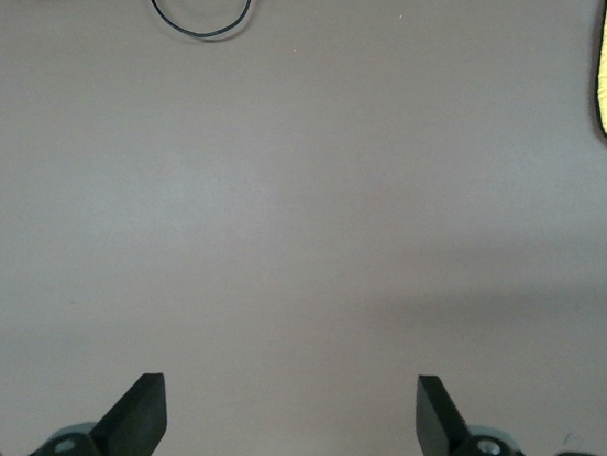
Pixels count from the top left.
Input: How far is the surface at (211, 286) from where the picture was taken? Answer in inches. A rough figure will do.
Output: Estimated at 25 in.
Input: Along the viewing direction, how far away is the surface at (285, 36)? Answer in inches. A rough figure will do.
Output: Its depth is about 24 in.
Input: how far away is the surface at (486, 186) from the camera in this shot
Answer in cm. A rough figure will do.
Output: It's 60 cm away.
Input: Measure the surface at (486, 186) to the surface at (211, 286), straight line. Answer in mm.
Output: Around 420 mm.
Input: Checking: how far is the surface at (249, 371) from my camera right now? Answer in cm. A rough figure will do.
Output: Approximately 62 cm.
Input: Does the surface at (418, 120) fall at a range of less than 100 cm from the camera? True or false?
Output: true
